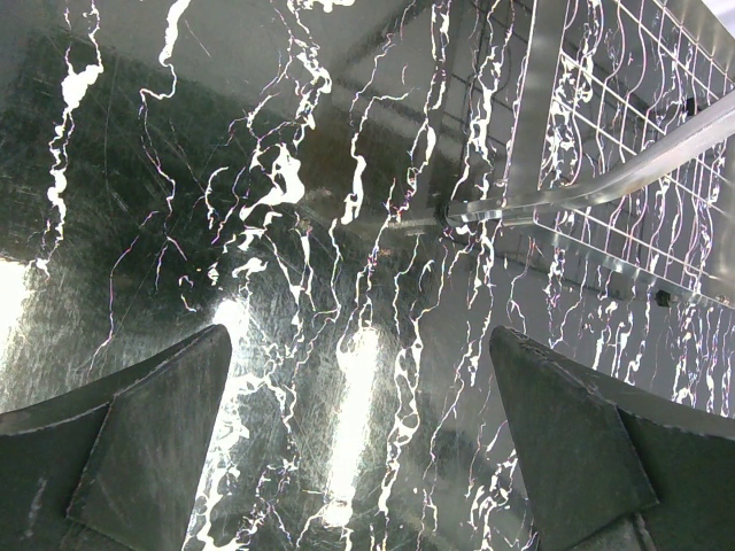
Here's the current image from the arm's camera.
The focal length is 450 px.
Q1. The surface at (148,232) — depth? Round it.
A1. Somewhere near 26 cm.

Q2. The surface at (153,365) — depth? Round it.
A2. Somewhere near 11 cm.

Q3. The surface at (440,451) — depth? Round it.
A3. Somewhere near 38 cm.

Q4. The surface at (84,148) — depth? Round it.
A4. Somewhere near 24 cm.

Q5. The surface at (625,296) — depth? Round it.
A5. Somewhere near 52 cm.

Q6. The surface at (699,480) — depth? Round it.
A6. Somewhere near 6 cm.

